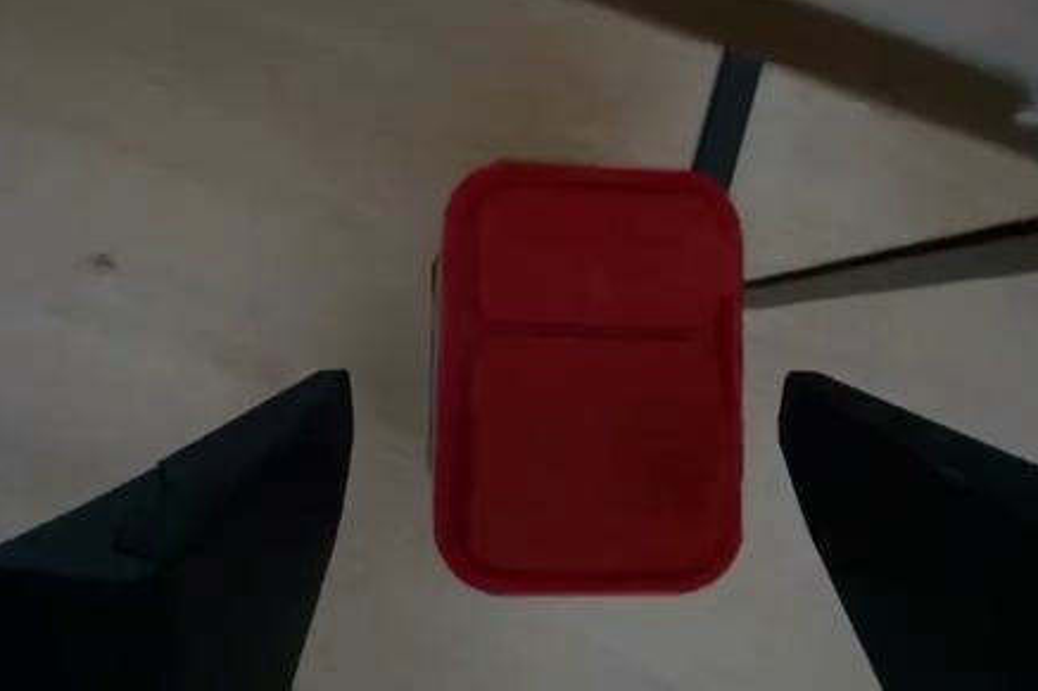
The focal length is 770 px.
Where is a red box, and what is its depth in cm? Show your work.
Position in the image: (595, 371)
Endpoints: (589, 169), (589, 592)
Apparent size = 592 − 169 = 423 px
Physical size ≈ 6.3 cm
Distance from the camera = focal length × physical size / apparent size = 770 × 6.3 / 423 = 11.5 cm
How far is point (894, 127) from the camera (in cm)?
21.3
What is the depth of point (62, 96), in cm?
19.0
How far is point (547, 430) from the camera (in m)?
0.11
